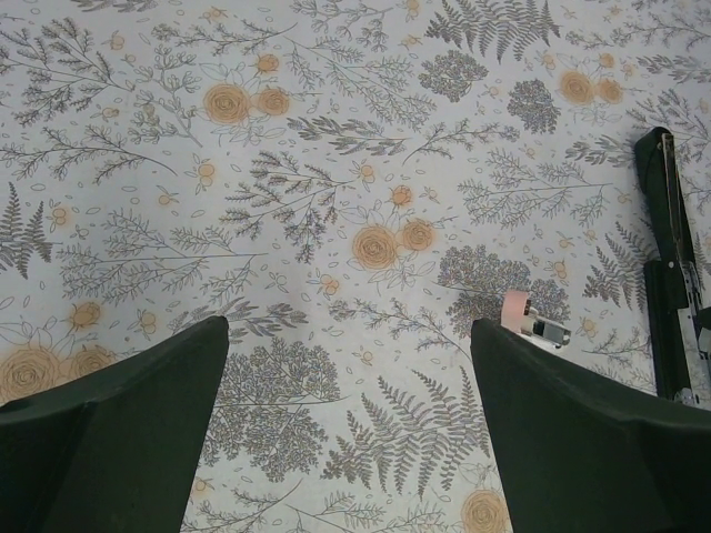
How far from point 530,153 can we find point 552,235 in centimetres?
8.6

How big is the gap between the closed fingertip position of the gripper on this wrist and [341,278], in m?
0.218

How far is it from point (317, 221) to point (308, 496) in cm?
22.0

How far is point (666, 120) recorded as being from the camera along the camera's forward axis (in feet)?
1.537

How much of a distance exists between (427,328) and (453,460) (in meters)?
0.110

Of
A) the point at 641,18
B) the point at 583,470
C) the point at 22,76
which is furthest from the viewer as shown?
the point at 641,18

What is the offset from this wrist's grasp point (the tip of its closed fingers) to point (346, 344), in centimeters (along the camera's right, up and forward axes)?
(-0.6, -4.1, 20.6)

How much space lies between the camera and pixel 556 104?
17.52 inches

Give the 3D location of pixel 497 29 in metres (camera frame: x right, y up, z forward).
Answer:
(0.147, 0.257, 0.452)

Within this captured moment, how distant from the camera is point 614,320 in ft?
1.332

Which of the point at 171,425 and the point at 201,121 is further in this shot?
the point at 201,121

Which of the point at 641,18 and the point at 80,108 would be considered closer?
the point at 80,108

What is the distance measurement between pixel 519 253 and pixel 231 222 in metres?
0.260

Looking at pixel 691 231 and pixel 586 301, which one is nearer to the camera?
pixel 586 301

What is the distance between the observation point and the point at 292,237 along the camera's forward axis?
14.41 inches

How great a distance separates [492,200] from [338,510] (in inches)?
11.77

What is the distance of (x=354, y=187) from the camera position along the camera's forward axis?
0.385 m

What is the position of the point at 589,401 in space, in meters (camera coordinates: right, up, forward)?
(0.042, -0.024, 0.078)

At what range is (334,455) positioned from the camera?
1.104 ft

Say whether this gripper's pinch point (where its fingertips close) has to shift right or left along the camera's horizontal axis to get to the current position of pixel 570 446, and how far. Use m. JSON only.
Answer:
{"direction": "right", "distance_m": 0.045}

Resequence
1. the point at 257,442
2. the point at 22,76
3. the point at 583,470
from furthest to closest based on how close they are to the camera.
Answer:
the point at 22,76 → the point at 257,442 → the point at 583,470

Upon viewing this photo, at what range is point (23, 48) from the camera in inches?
14.10

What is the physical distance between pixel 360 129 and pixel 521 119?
0.551ft

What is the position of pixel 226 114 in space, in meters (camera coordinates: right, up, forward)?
(-0.116, 0.138, 0.378)

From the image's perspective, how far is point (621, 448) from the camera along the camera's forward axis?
0.066m

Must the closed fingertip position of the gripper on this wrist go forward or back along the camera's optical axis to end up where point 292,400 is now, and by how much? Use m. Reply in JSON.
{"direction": "forward", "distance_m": 0.190}

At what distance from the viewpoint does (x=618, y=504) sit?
6.9 cm
